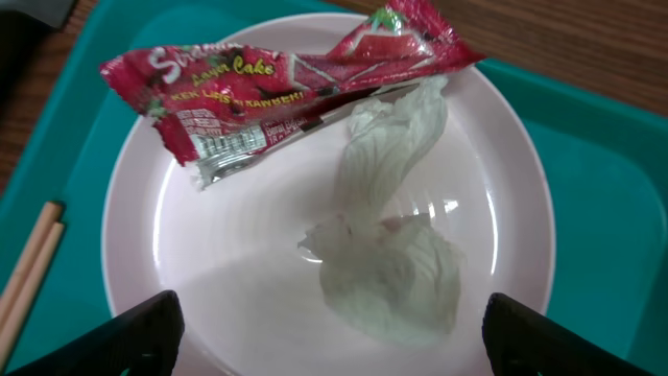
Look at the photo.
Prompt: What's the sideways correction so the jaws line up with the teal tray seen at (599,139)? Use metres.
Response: The side-to-side move that centers the gripper on the teal tray is 0.117 m right.

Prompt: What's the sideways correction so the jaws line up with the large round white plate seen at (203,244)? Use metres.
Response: The side-to-side move that centers the gripper on the large round white plate is 0.061 m left.

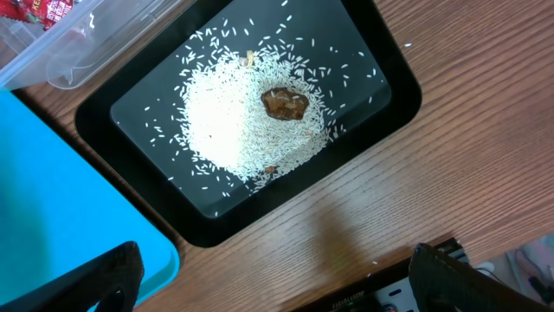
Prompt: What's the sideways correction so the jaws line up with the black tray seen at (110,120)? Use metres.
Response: The side-to-side move that centers the gripper on the black tray is 0.170 m left.

